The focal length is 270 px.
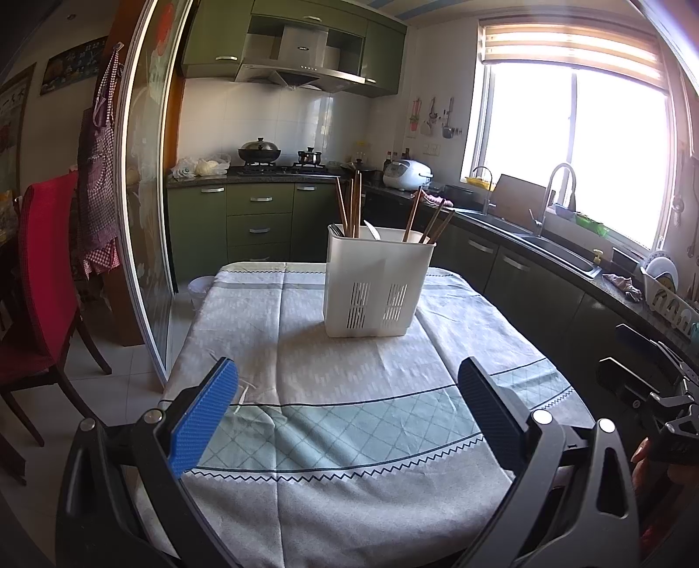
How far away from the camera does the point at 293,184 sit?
1.751m

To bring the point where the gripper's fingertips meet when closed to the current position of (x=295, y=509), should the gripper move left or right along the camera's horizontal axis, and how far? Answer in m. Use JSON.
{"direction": "left", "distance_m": 0.045}

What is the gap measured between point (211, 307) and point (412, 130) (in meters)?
2.165

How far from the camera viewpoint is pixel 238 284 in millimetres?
517

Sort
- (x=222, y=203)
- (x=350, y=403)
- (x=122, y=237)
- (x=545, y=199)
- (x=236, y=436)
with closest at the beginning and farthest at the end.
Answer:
(x=236, y=436), (x=350, y=403), (x=122, y=237), (x=545, y=199), (x=222, y=203)

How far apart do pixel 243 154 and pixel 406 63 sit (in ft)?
5.354

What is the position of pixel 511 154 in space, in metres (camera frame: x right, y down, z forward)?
(1.085, -0.870, 1.379)

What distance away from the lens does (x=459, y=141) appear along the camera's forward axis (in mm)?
1598

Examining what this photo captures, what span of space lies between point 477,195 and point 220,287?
5.421 feet

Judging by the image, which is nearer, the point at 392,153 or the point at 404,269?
the point at 404,269

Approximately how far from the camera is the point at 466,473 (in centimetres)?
21.6

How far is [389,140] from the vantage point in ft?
6.988

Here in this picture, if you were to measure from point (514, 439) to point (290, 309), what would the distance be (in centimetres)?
42.6

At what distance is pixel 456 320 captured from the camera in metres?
0.495

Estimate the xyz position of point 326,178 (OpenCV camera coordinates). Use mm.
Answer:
(-149, -780, 1840)

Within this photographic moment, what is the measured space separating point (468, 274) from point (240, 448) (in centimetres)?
113.2

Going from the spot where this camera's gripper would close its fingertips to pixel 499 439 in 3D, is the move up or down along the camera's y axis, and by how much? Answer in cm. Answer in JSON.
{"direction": "down", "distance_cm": 1.8}

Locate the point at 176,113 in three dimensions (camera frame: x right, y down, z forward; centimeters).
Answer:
(-132.7, -134.4, 145.3)

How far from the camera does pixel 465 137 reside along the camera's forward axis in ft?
5.085

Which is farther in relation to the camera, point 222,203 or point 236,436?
point 222,203

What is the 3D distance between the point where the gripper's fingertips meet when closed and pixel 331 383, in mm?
215

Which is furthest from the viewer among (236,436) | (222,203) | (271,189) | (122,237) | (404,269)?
(271,189)

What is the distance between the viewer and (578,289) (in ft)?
2.202

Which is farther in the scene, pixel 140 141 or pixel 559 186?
pixel 559 186

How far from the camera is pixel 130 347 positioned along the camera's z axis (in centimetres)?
114.1

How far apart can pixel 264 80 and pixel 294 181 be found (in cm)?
103.6

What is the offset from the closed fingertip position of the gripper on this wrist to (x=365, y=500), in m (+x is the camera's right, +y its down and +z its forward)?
(0.017, 0.163, 0.061)
